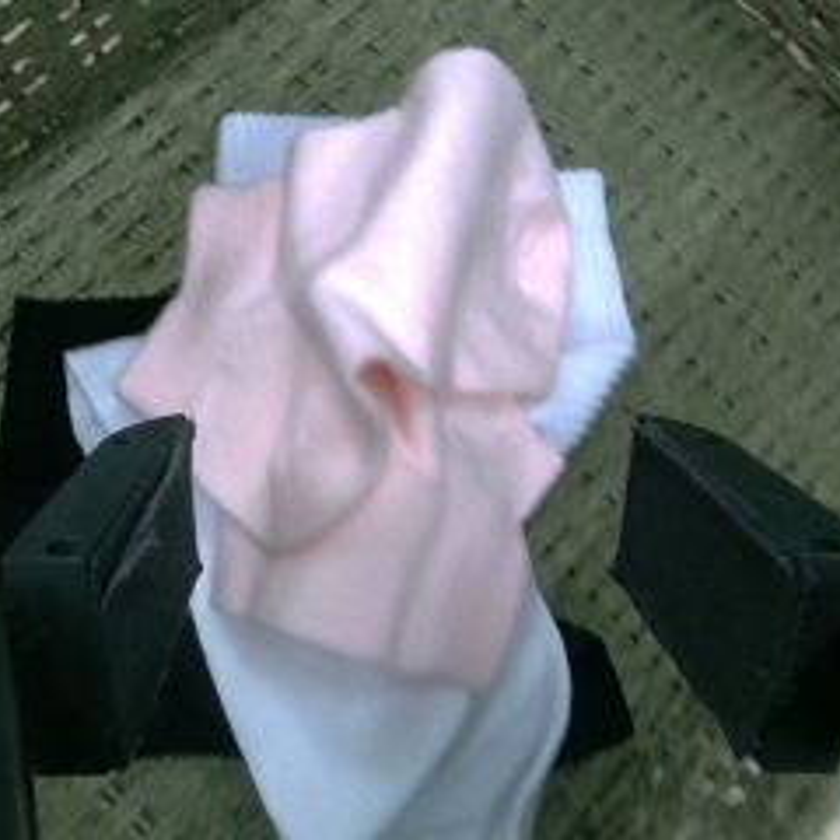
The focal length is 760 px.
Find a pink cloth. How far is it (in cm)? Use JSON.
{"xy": [355, 344], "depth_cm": 14.8}
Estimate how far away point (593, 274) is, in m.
0.227
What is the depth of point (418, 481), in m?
0.151
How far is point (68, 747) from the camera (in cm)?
7.3
